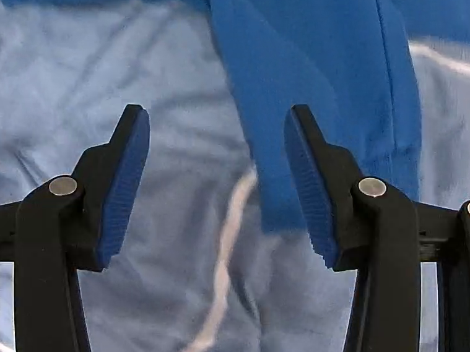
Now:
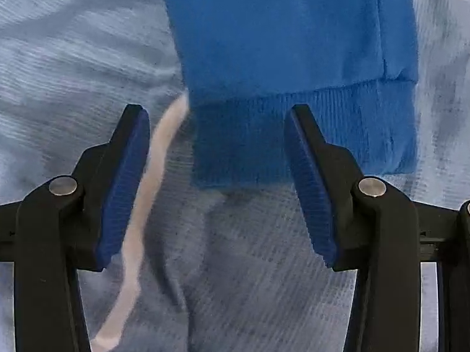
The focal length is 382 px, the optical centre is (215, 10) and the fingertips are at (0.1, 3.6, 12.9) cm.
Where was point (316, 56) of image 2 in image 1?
[345, 139]
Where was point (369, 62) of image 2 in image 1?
[385, 140]
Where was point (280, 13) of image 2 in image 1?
[319, 108]
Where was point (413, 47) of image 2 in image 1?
[418, 125]
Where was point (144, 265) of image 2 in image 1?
[230, 288]
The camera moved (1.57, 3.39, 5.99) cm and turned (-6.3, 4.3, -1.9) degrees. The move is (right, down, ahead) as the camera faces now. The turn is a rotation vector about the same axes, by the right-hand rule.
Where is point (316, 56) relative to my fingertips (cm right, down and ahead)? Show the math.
In image 1: (345, 139)
Lens distortion: too large to triangulate
Depth by eye ≈ 15.0 cm
Right of the camera ≈ 4.1 cm
Down from the camera ≈ 1.9 cm
From the fingertips = (right, down, depth) − fingertips = (4.1, 1.9, 15.0) − (0.1, 3.6, 12.9) = (4.0, -1.7, 2.1) cm
Between the fingers? no
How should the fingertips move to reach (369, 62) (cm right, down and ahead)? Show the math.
In image 1: (385, 140)
Lens distortion: too large to triangulate
Depth by eye ≈ 15.0 cm
Right of the camera ≈ 6.5 cm
Down from the camera ≈ 2.2 cm
From the fingertips = (right, down, depth) − fingertips = (6.5, 2.2, 15.0) − (0.1, 3.6, 12.9) = (6.4, -1.4, 2.1) cm
Between the fingers? no
